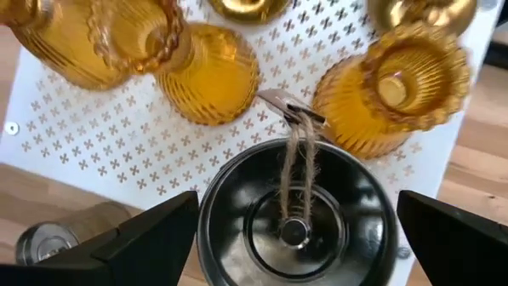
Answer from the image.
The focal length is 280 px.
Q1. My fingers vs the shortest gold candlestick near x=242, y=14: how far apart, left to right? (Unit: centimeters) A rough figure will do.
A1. left by 3cm

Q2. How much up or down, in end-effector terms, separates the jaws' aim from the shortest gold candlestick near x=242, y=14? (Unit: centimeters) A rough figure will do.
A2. up by 8cm

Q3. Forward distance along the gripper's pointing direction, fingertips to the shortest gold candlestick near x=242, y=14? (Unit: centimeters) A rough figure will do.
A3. approximately 11cm

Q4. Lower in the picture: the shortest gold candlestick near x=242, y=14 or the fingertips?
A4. the fingertips

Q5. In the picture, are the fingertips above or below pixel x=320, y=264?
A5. above

